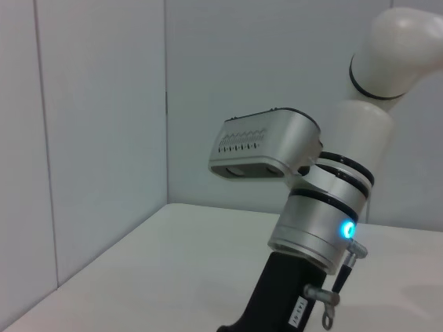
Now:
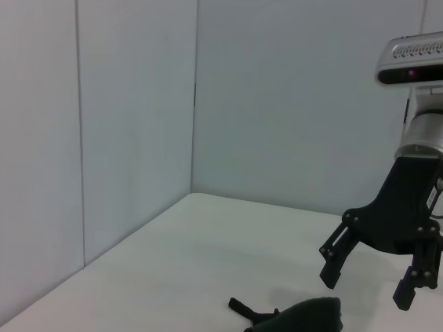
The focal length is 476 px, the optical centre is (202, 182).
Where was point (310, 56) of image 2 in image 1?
[279, 59]
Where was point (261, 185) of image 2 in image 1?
[238, 191]
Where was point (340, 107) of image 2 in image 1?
[313, 109]
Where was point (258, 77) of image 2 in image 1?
[229, 82]
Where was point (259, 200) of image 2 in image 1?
[236, 207]
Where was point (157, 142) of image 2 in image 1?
[129, 153]
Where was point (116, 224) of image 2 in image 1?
[90, 241]
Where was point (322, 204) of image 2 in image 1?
hidden
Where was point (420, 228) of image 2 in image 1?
moved
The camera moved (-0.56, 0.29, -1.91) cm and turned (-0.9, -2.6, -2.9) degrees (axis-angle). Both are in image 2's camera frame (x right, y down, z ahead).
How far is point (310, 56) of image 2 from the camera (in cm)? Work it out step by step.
In image 1: (279, 59)
Lens distortion: small
Corrected for the turn = (279, 59) rotated by (0.9, 2.6, 2.9) degrees = (308, 55)
Parallax in x = 308 − 310 = -2 px, too small to triangulate
Depth ≈ 86.7 cm
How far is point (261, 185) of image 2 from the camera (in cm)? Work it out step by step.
In image 1: (238, 191)
Lens distortion: small
Corrected for the turn = (238, 191) rotated by (0.9, 2.6, 2.9) degrees = (259, 186)
Parallax in x = 259 − 261 = -2 px, too small to triangulate
Depth ≈ 97.0 cm
